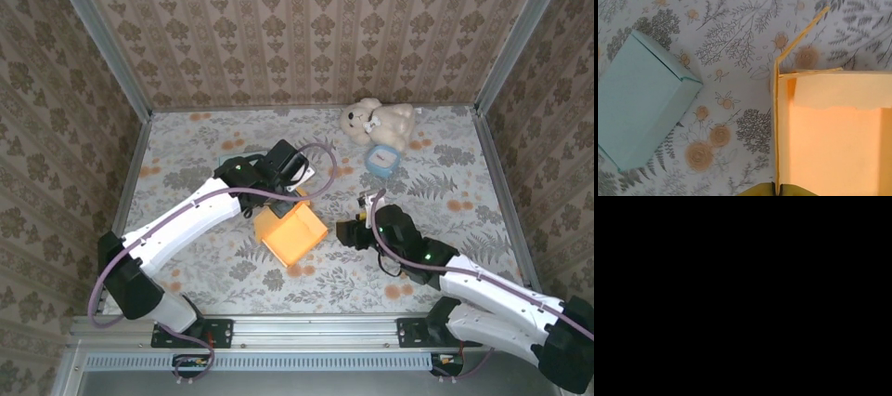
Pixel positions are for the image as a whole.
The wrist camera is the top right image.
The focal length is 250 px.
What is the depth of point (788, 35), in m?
0.307
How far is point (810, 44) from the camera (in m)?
0.299
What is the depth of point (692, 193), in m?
0.332
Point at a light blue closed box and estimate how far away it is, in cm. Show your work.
Position in the image: (636, 102)
Edge pixels: (601, 79), (669, 130)
Apparent size = sqrt((669 - 601)^2 + (130 - 79)^2) = 85 px
True size: about 11.0 cm
Depth = focal length * true size / apparent size = 250 * 11.0 / 85 = 32.4 cm
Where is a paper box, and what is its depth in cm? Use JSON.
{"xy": [840, 145], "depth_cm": 26.5}
